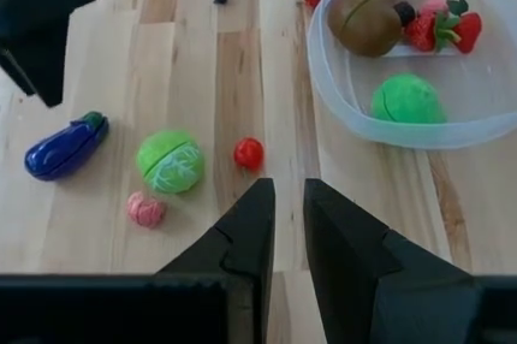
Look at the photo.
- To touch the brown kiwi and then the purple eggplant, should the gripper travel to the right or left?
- left
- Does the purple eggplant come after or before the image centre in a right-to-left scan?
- after
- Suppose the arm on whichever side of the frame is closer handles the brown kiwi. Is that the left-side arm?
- no
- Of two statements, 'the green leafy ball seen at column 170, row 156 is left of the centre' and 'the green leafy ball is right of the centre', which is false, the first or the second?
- the second
